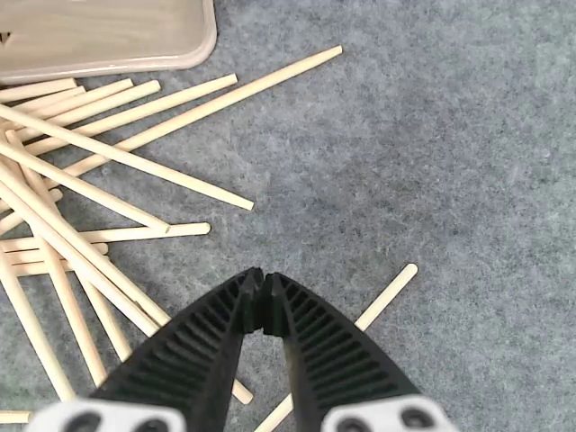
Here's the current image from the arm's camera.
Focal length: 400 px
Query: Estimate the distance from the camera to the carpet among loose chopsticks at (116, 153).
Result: Roughly 19.0 cm from the viewpoint.
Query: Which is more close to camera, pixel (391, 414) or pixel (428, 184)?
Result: Pretty sure it's pixel (391, 414).
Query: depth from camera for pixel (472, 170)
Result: Around 21.0 cm.
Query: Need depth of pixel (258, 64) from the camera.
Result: Around 20.7 cm.
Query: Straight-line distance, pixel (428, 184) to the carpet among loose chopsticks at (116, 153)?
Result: Around 15.3 cm, point to point.
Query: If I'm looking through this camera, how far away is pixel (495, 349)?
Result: That's 20.1 cm.
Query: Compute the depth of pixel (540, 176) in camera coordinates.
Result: It's 21.2 cm away.
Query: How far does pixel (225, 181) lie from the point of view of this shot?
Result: 19.9 cm, roughly.
